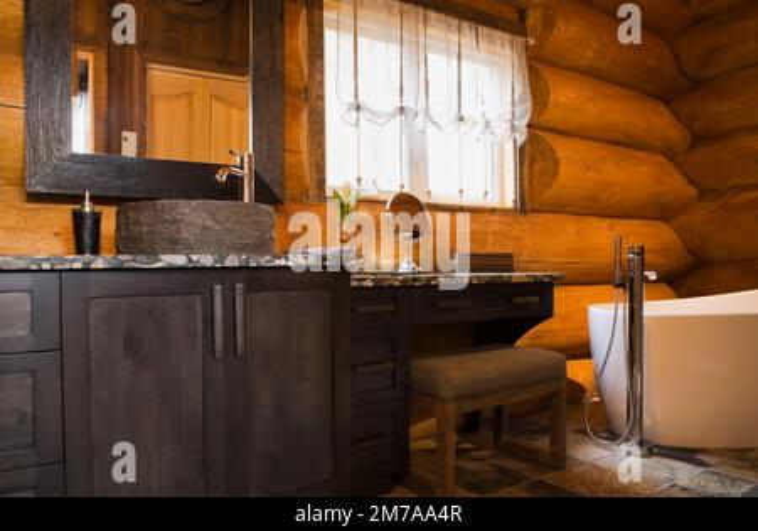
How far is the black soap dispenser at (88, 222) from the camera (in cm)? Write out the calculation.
Edges: (86, 189), (86, 255)
Physical size: about 20.4 cm
Apparent size = 255 - 189 = 66 px
Focal length: about 560 px
Distance from the camera = focal length * physical size / apparent size = 560 * 20.4 / 66 = 173.1 cm
